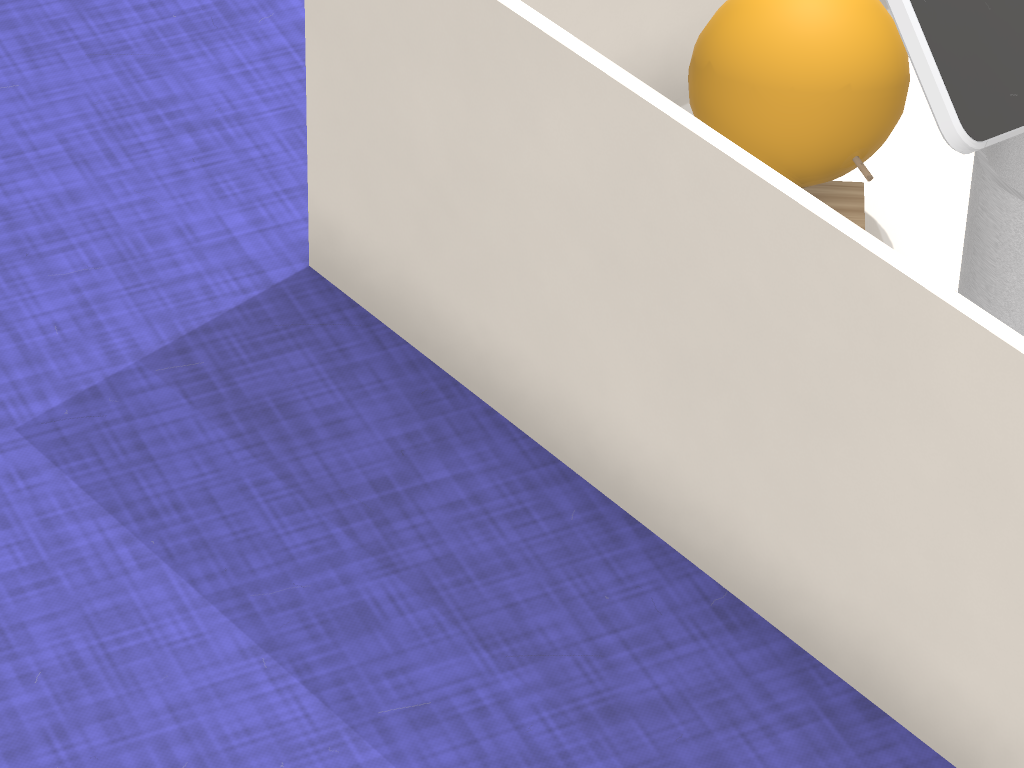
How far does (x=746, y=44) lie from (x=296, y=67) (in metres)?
0.227

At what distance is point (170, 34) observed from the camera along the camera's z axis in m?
1.489

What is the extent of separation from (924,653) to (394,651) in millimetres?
175

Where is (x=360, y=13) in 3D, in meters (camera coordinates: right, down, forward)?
(-0.052, -0.128, 1.271)

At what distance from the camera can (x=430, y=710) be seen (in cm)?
118.5

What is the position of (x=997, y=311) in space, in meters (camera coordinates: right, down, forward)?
(0.167, -0.025, 1.267)

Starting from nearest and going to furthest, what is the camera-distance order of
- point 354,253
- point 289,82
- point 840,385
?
point 840,385 < point 354,253 < point 289,82

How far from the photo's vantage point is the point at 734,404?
1.186 m

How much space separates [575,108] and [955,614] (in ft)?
0.674

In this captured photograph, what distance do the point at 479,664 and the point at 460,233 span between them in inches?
6.38

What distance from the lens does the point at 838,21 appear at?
1.320m

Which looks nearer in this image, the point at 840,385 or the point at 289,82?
the point at 840,385

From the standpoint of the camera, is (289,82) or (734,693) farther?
(289,82)

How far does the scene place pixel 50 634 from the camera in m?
1.209

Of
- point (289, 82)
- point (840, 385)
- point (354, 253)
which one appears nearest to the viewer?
point (840, 385)

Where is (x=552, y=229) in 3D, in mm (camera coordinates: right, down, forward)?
(14, -52, 1230)

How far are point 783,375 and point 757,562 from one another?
0.268ft

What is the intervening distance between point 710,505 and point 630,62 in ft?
0.861

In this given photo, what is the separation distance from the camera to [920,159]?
1.426 metres

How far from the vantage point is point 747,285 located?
3.788 ft

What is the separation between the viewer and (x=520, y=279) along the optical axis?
4.126 ft

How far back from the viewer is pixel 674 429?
1220 millimetres
